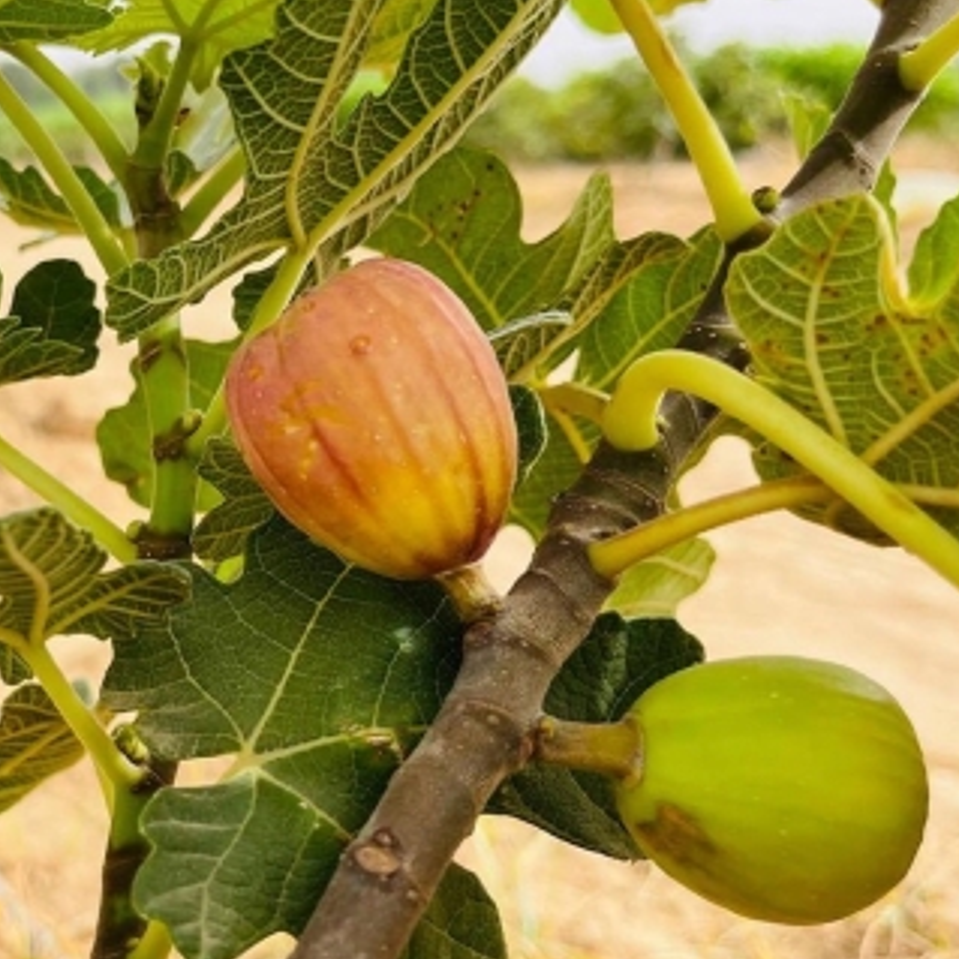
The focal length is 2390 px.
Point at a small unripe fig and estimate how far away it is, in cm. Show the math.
Position in the image: (380, 422)
Endpoints: (311, 293), (458, 566)
Apparent size = sqrt((458 - 311)**2 + (566 - 293)**2) = 310 px
Real size ~ 4.7 cm
Distance = focal length * real size / apparent size = 2390 * 4.7 / 310 = 36.2 cm
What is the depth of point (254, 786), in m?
0.363
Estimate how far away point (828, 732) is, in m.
0.346
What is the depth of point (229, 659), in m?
0.386
